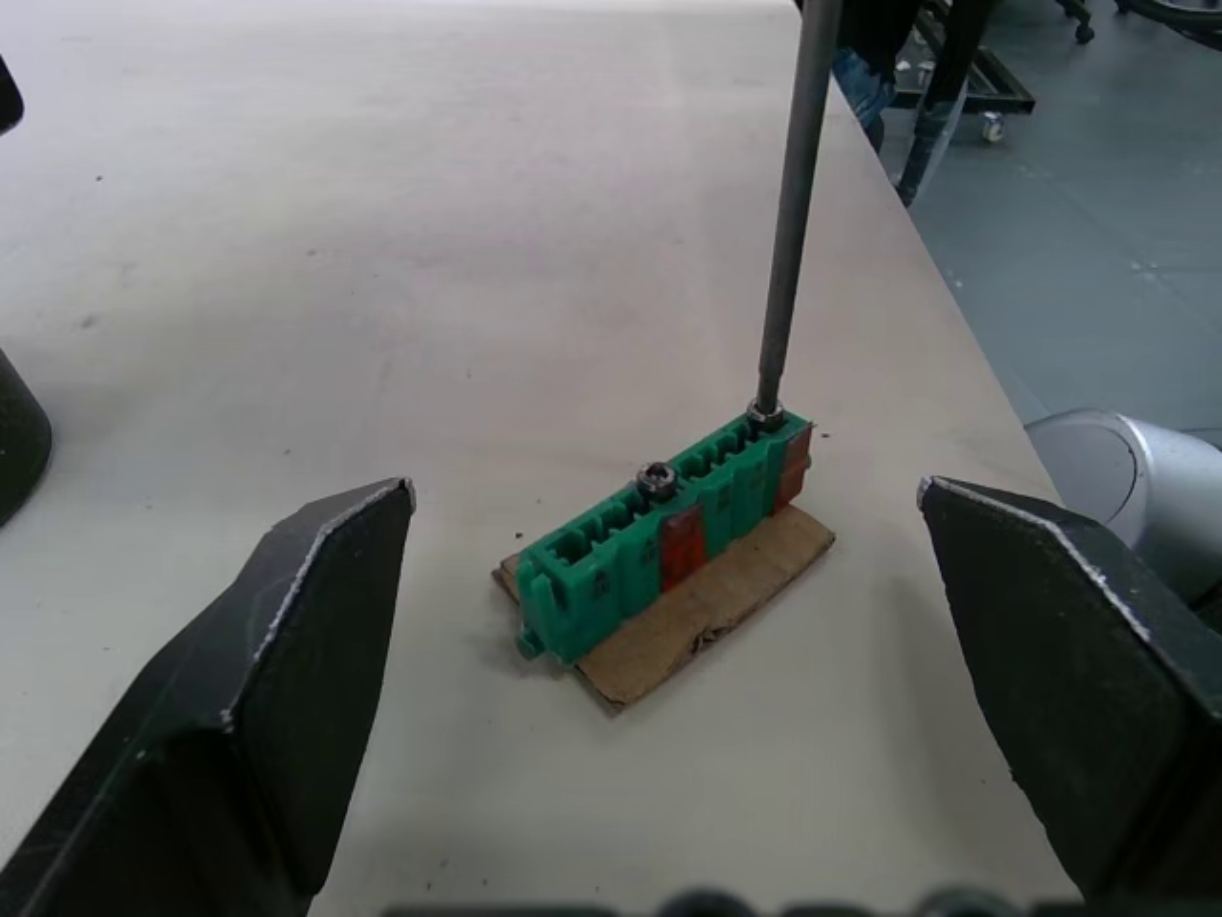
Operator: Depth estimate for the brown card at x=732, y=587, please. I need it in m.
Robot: 0.102
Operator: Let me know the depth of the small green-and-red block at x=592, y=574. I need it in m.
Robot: 0.088
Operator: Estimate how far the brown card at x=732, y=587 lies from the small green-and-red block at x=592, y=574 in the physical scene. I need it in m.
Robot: 0.024
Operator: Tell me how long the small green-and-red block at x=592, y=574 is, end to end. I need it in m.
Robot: 0.047
